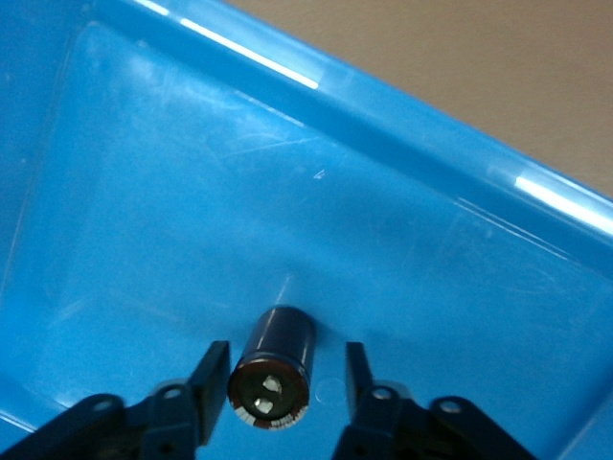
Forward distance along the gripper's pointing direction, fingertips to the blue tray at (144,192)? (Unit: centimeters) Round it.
1 cm.
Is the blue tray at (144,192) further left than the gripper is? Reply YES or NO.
YES
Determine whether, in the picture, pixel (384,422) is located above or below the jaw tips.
In the picture, pixel (384,422) is below the jaw tips.
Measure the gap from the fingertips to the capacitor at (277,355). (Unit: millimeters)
That's about 35 mm.
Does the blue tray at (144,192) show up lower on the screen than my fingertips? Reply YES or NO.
NO.
